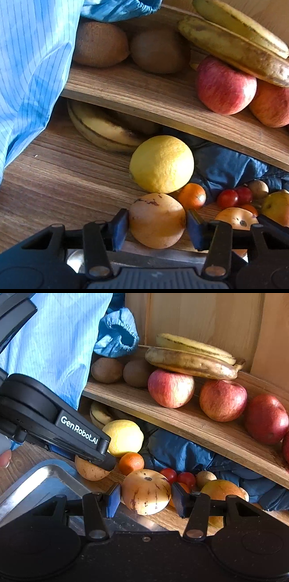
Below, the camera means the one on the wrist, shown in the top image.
Q1. The lemon located at x=162, y=164 width?
A1. 61 millimeters

Q2. For this image, determine the depth of the pale orange round fruit located at x=157, y=224.
A2. 130 millimeters

